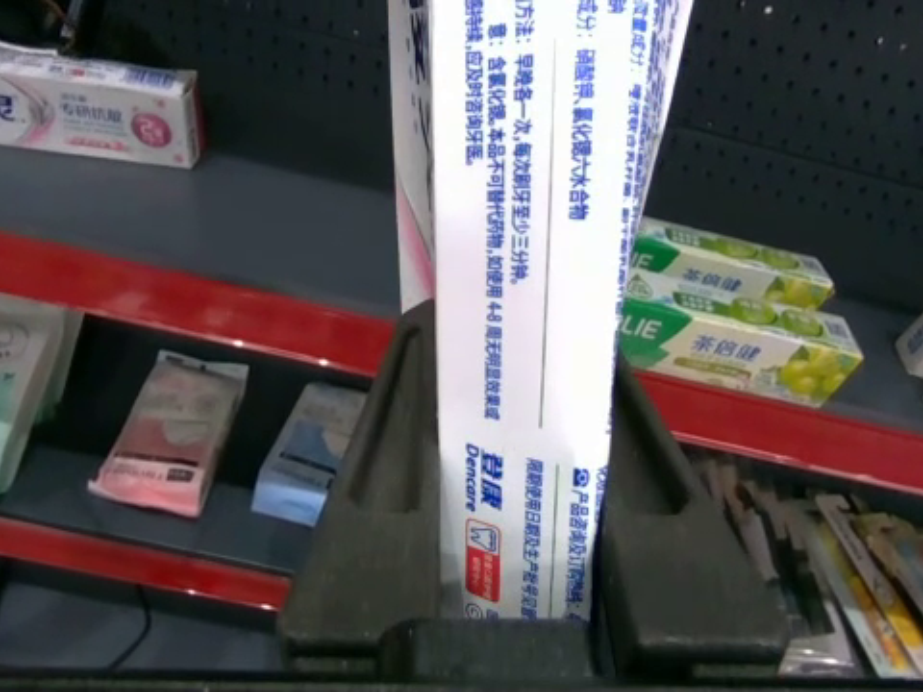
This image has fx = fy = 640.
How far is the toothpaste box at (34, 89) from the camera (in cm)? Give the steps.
Physical size ≈ 6.6 cm
Edges: (27, 146), (39, 52)
Size in the image = √((39 − 27)² + (146 − 52)²) = 95 px
Distance from the camera = focal length × physical size / size in the image = 640 × 6.6 / 95 = 44.5 cm
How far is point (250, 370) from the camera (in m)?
0.850
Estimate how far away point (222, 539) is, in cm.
71.3
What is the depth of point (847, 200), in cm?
62.9
